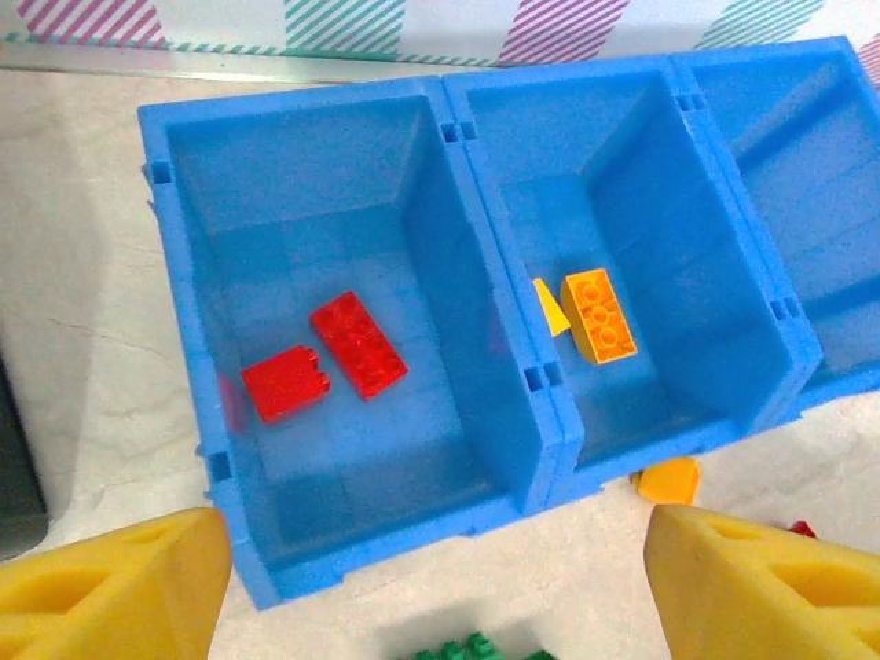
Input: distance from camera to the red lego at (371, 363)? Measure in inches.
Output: Roughly 13.0 inches from the viewpoint.
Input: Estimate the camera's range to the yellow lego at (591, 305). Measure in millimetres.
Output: The depth is 375 millimetres.
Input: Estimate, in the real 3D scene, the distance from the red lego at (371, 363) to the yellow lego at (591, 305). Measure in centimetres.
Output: I'd say 15.9 centimetres.
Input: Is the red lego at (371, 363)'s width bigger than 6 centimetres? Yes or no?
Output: No
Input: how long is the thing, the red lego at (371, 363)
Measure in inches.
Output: I'd say 2.5 inches.
